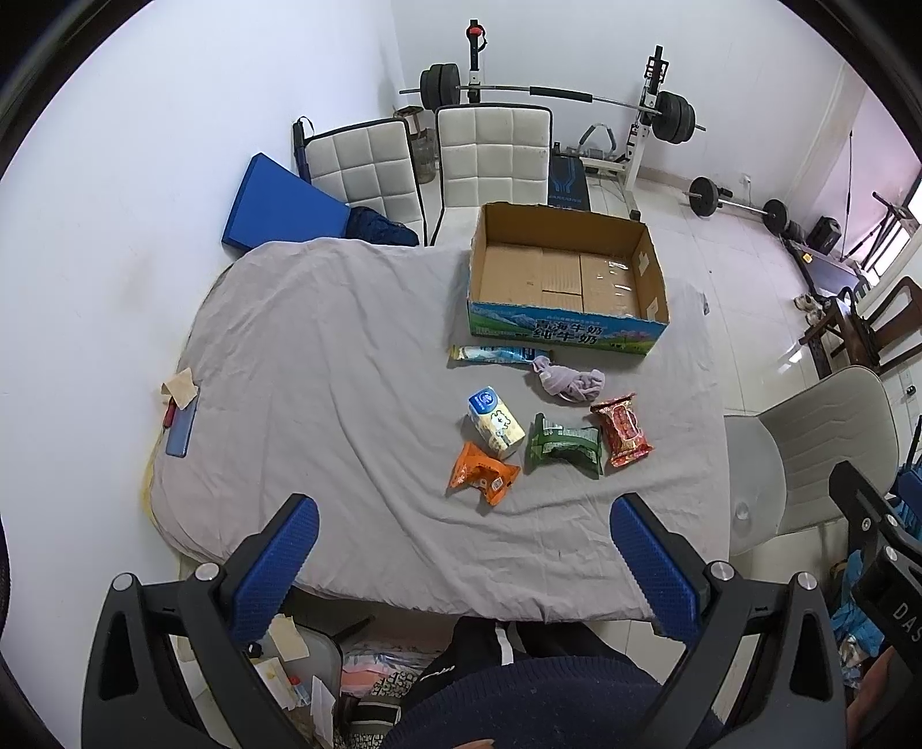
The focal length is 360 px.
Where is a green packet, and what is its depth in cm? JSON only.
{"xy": [565, 445], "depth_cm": 50.5}
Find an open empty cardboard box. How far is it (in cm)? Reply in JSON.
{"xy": [568, 277], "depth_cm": 64.4}
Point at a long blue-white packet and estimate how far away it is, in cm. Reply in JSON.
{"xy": [499, 353], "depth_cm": 56.9}
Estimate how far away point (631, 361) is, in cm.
57.7
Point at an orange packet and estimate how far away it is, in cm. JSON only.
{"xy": [482, 473], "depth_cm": 49.0}
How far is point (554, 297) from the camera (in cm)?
62.5
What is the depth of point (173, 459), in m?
0.51
